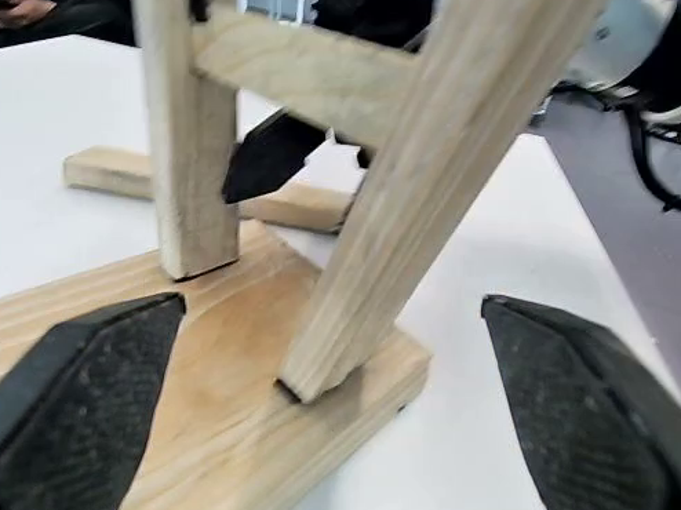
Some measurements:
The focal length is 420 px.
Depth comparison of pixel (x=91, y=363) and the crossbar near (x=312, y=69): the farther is the crossbar near (x=312, y=69).
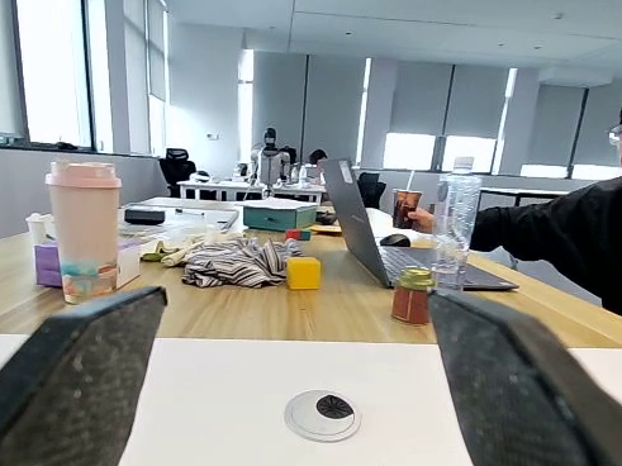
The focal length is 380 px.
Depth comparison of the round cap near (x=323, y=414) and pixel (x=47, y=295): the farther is pixel (x=47, y=295).
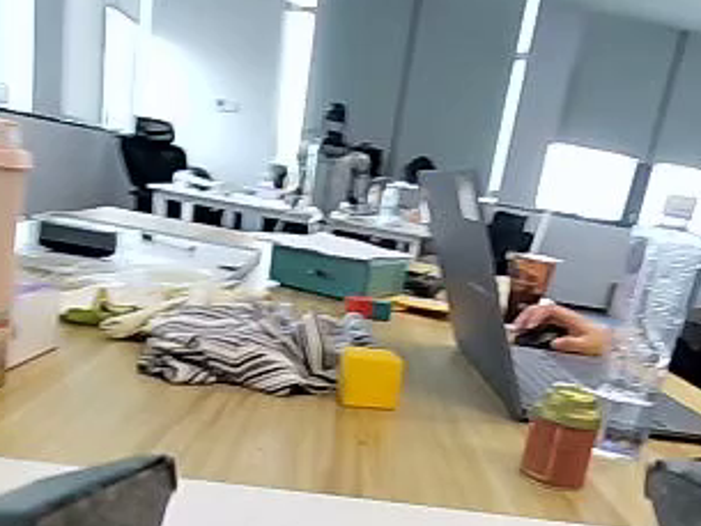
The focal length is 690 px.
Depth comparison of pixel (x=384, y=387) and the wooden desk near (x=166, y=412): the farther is pixel (x=384, y=387).
